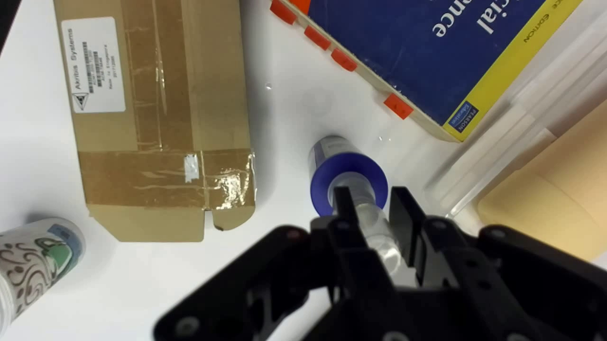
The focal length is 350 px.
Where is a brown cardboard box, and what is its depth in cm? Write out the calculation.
Position in the image: (161, 116)
Opposite edges: (74, 124), (246, 110)
Span in the image = sqrt((246 - 74)^2 + (124 - 110)^2) = 173 px
True span: about 15.1 cm
Distance = focal length * true span / span in the image = 350 * 15.1 / 173 = 30.5 cm
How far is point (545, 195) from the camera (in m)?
0.299
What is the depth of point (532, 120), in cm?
34.9
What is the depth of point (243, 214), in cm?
31.2
